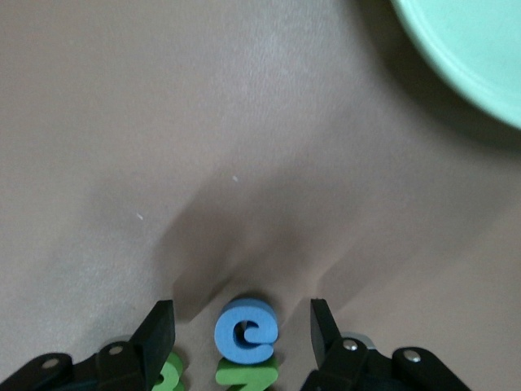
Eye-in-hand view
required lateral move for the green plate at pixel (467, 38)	Right.
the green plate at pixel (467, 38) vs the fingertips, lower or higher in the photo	Higher.
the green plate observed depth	14 centimeters.
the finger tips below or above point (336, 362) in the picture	Above.
